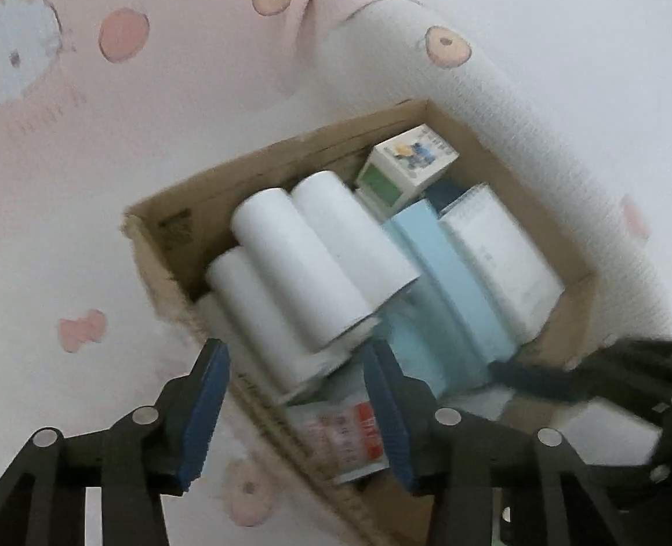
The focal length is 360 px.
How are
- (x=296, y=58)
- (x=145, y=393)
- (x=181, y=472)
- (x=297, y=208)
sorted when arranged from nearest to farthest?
(x=181, y=472), (x=297, y=208), (x=145, y=393), (x=296, y=58)

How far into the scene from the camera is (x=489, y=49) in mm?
323

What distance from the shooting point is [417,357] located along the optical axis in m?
0.279

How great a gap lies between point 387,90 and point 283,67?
0.587 ft

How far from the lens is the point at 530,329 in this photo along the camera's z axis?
0.885 feet

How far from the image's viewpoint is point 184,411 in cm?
7.9

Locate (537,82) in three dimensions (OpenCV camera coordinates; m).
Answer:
(0.230, -0.206, 0.309)

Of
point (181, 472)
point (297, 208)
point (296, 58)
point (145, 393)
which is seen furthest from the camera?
point (296, 58)

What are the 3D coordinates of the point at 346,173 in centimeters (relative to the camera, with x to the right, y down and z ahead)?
(1.0, -8.6, 29.8)

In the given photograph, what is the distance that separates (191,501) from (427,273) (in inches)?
11.34

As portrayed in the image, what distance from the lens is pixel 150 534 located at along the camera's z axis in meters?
0.043

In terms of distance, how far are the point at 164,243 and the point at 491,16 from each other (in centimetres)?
42.9

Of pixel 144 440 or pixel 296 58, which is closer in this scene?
pixel 144 440

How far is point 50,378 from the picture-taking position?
25.3 centimetres

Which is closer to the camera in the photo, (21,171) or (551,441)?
(551,441)

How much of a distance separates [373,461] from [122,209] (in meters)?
0.371

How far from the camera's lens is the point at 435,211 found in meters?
0.295

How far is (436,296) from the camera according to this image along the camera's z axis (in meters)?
0.275

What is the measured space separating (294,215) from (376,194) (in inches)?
4.36

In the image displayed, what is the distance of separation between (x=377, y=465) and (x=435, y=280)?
5.93 inches

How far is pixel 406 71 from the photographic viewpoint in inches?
13.33

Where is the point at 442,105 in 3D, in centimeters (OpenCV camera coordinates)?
(11.1, -16.7, 32.2)

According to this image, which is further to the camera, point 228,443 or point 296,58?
point 296,58
